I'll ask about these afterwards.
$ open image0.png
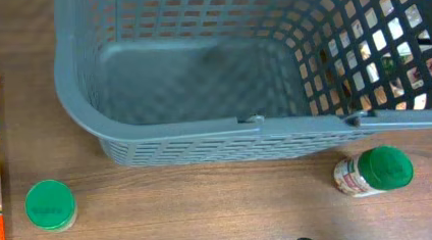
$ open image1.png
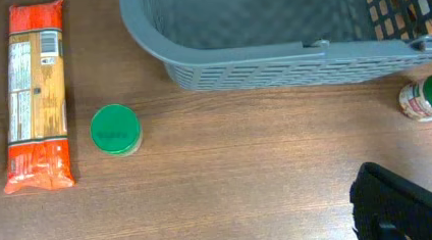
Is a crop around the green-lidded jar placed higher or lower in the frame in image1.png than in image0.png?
Higher

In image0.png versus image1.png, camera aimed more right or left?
Right

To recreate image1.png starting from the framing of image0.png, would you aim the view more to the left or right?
Left

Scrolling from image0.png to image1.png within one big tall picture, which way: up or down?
Down

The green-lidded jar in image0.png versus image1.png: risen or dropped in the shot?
Dropped

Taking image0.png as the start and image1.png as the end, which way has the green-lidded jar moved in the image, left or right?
Right

